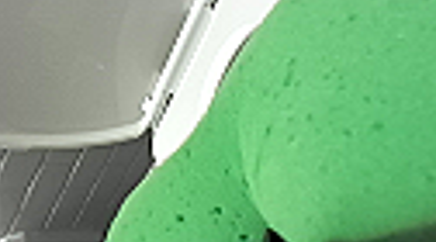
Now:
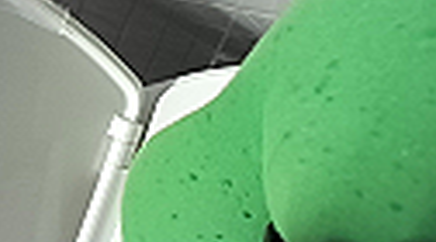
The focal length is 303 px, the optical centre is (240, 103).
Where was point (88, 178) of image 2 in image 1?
[180, 11]
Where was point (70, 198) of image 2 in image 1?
[169, 24]
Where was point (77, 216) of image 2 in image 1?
[172, 38]
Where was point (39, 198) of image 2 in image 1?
[150, 20]
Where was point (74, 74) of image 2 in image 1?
out of view
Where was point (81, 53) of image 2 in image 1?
out of view
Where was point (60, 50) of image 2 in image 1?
out of view
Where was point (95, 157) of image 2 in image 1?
out of view
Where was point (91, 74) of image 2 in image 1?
out of view
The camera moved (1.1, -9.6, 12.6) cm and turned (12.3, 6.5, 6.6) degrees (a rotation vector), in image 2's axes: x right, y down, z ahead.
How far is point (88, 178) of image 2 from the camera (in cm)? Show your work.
Match in image 1: (180, 11)
Lens distortion: small
Without the rotation = (180, 11) rotated by (-12.3, -6.5, -6.6) degrees = (140, 86)
Parallax in y = 86 - 178 = -92 px
Pixels from centre = 86 - 103 = -17 px
Depth = (focal length * move down - pixels from centre * move ahead) / parallax = (303 * (-9.6) - (-17) * 12.6) / (-92) = (-2908.8 - (-214.2)) / (-92) = -2694.6 / (-92) = 29.3 cm
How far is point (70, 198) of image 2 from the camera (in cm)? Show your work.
Match in image 1: (169, 24)
Lens distortion: small
Without the rotation = (169, 24) rotated by (-12.3, -6.5, -6.6) degrees = (129, 100)
Parallax in y = 100 - 198 = -98 px
Pixels from centre = 100 - 103 = -3 px
Depth = (focal length * move down - pixels from centre * move ahead) / parallax = (303 * (-9.6) - (-3) * 12.6) / (-98) = (-2908.8 - (-37.8)) / (-98) = -2871 / (-98) = 29.3 cm
